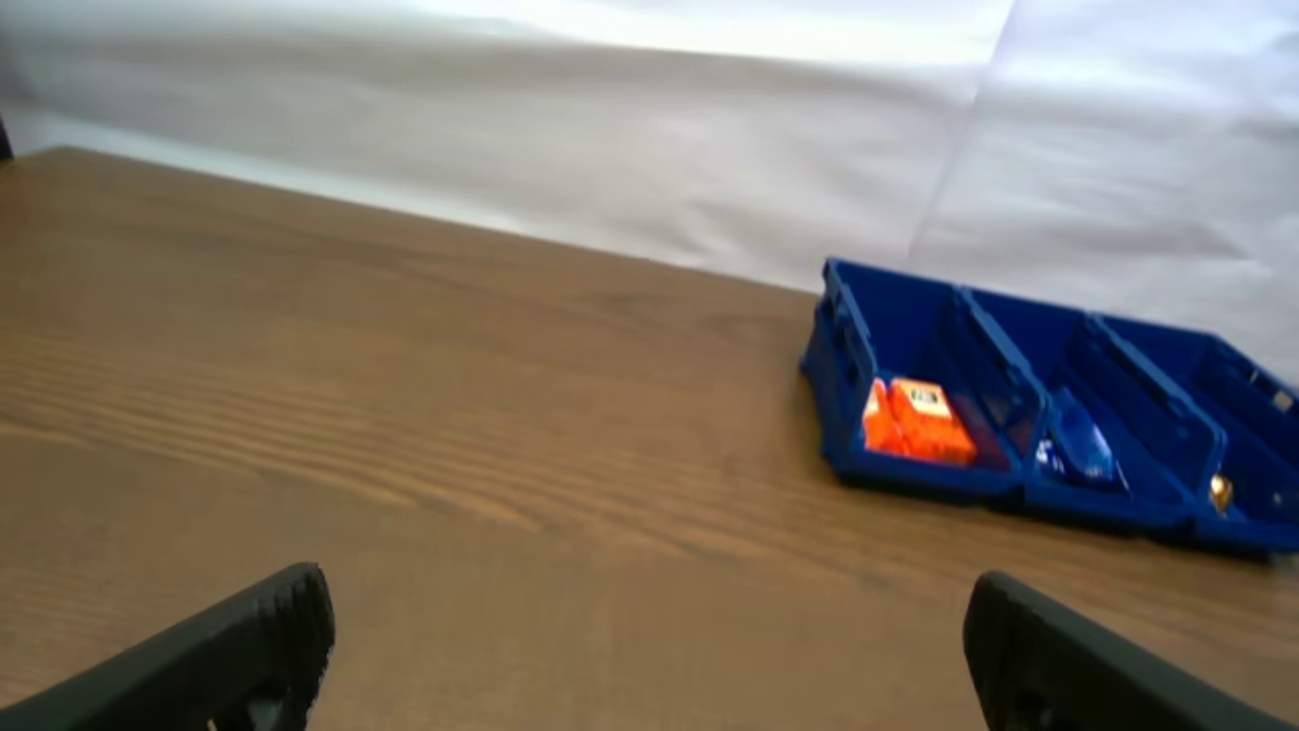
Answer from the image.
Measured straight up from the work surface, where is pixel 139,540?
0.000 m

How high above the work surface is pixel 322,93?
0.093 m

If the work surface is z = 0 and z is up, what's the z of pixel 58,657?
0.000 m

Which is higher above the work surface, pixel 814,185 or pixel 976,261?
pixel 814,185

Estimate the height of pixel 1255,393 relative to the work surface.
0.075 m

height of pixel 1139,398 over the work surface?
0.067 m

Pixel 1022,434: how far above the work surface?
0.058 m

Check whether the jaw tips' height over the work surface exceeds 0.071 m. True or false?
true

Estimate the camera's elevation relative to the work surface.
0.245 m

